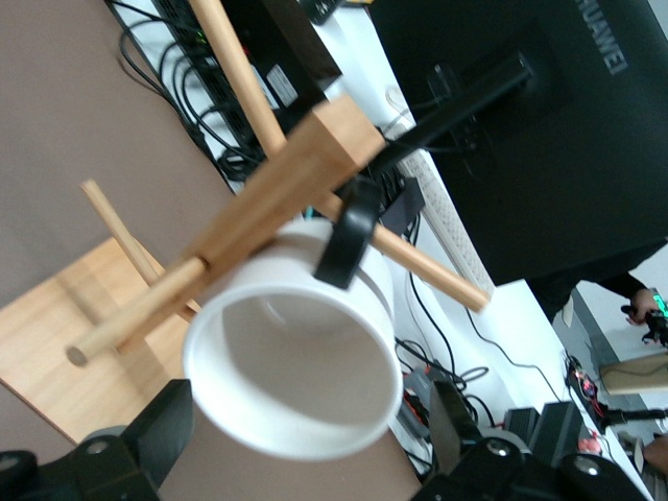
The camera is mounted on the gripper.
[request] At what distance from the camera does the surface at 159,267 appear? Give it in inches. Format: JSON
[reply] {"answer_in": 17.2}
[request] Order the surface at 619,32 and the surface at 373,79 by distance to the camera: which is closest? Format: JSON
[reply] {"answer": "surface at 619,32"}
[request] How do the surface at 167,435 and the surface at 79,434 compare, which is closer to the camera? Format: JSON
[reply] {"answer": "surface at 167,435"}
